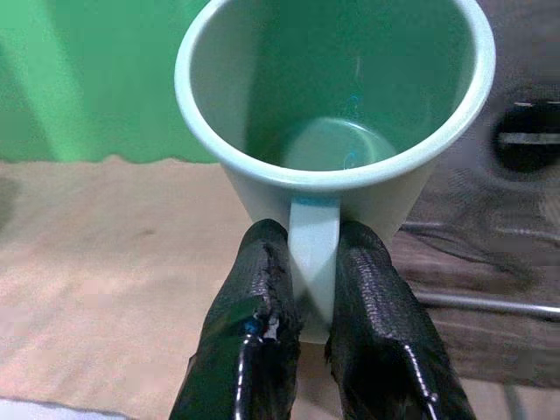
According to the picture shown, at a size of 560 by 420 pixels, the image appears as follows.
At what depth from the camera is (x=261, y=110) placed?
14.6 centimetres

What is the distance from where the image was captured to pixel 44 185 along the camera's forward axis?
1.416ft

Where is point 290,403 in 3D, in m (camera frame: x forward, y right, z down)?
(0.071, 0.002, 0.040)

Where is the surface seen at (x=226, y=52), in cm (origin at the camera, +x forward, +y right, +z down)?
(11.4, -1.7, -5.0)

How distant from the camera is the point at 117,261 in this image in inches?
11.72

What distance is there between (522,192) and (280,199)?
1.722ft

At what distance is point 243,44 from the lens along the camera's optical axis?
11.8 centimetres

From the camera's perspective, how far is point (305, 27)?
4.89 inches

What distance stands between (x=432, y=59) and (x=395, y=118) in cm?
3.5

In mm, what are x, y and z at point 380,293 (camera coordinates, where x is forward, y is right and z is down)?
(64, 18, 16)

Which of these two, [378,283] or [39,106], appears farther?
[39,106]

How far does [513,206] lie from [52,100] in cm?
65.7

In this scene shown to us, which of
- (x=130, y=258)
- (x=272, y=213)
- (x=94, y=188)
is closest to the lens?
(x=272, y=213)

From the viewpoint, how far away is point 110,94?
16.34 inches

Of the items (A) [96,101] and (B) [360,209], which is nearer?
(B) [360,209]

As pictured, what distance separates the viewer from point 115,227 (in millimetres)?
342

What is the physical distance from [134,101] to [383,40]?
0.364m

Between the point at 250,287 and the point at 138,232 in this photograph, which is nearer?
the point at 250,287

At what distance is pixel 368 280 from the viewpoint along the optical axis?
0.066m

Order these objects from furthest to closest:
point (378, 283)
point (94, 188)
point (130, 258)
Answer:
1. point (94, 188)
2. point (130, 258)
3. point (378, 283)

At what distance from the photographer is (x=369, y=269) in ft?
0.226

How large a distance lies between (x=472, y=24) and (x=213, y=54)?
0.071m

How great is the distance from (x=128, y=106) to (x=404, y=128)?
1.219ft
